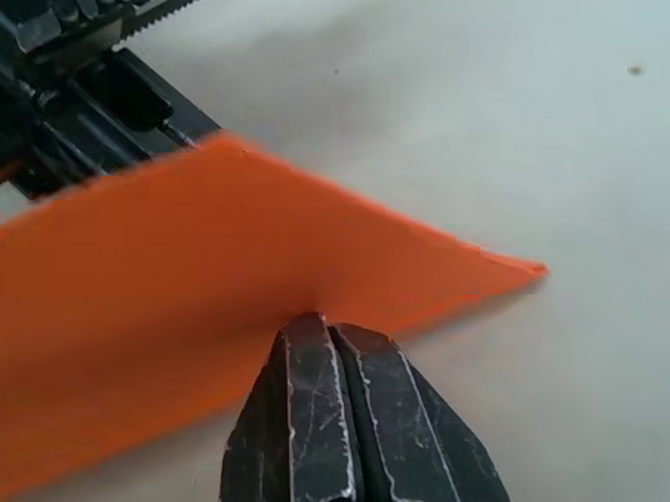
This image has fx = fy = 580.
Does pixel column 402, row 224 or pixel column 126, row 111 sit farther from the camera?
pixel column 126, row 111
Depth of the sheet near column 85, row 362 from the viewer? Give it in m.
approximately 0.082 m
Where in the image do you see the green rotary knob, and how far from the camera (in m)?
I can't answer that: there isn't a green rotary knob in the photo.
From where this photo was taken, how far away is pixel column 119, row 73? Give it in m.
approximately 0.124 m
